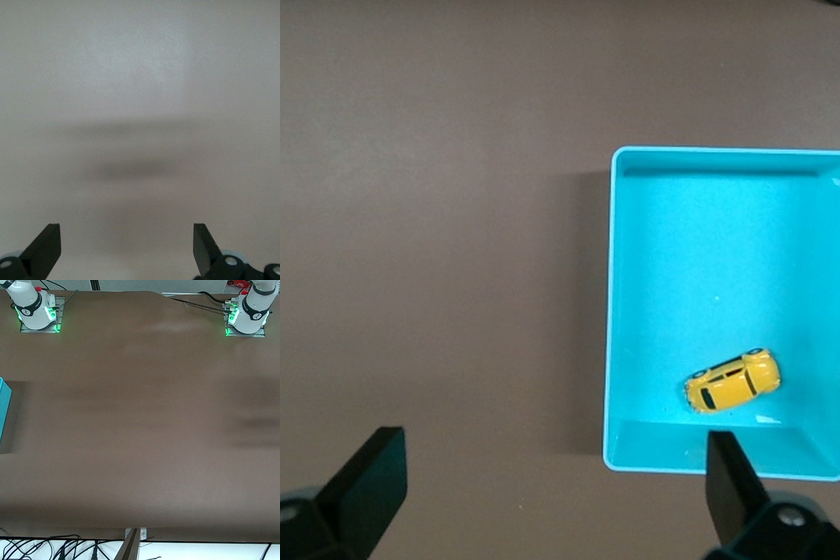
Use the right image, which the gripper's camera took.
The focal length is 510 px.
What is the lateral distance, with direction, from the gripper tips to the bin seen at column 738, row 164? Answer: 168 mm to the right
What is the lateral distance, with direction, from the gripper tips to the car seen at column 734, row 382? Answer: 168 mm to the right
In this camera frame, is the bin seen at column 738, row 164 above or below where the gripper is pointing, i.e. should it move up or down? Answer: Up
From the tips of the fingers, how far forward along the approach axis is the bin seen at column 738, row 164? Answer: 399 mm
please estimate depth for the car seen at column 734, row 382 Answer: 564 mm
